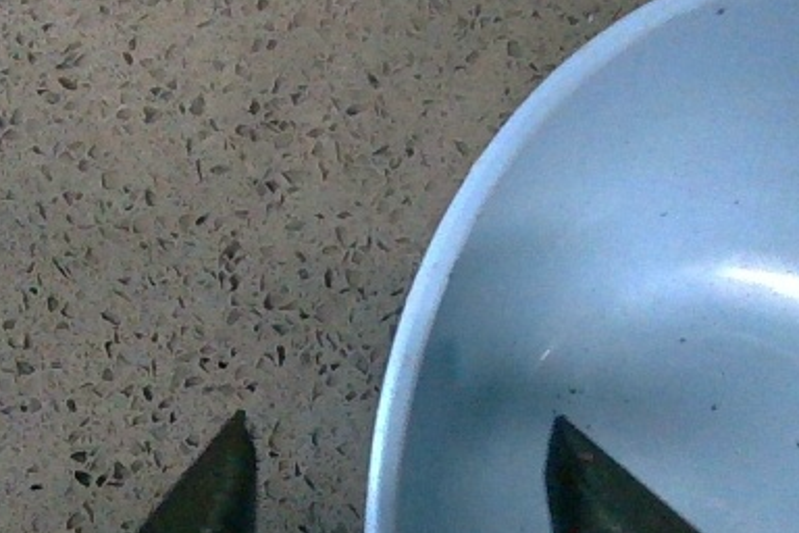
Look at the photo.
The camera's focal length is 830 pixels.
Query: remaining fingertip advance to the blue bowl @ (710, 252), in inches? Tell me briefly.
Result: Roughly 1.5 inches ahead of the tips.
Query: need to line up on the blue bowl, how much each way
I need it in inches. Tell me briefly.
Result: Approximately 2.1 inches right and 0.2 inches up.
